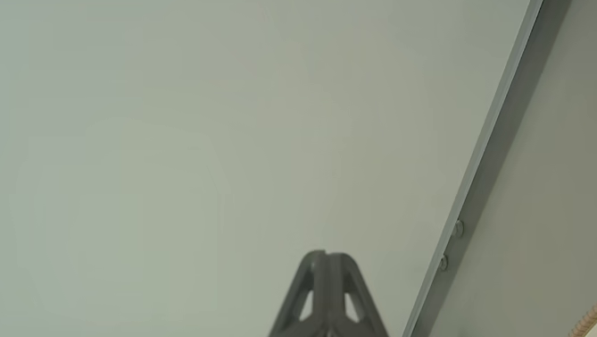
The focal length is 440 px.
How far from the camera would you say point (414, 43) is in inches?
28.06

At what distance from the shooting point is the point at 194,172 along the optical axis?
754mm

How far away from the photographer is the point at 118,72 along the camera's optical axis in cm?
67.9

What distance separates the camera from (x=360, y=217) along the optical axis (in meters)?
0.821

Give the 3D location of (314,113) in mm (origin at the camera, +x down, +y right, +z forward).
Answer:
(-86, 27, 739)

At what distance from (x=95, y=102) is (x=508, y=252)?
73.0cm

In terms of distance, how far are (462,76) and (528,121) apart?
0.159 metres

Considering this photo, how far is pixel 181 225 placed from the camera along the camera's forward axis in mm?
785

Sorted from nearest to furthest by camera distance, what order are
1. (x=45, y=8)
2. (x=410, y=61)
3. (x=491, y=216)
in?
1. (x=45, y=8)
2. (x=410, y=61)
3. (x=491, y=216)

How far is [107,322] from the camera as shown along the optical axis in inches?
33.07

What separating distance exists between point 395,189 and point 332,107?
193 mm

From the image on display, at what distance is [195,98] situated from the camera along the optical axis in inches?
28.10

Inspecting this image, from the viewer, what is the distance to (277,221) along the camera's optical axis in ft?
2.638

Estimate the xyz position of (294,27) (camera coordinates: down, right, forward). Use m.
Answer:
(-0.201, -0.005, 0.691)

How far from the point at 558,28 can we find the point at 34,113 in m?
0.827

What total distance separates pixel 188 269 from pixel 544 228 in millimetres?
633

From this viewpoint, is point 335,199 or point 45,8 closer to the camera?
point 45,8

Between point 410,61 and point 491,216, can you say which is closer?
point 410,61

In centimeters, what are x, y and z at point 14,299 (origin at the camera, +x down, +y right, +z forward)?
(24.0, -53.1, 79.1)

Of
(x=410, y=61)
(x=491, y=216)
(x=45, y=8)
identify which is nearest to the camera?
(x=45, y=8)

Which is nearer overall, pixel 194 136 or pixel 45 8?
pixel 45 8

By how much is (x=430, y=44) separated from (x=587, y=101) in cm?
24.8

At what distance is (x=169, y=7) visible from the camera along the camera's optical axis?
26.20 inches
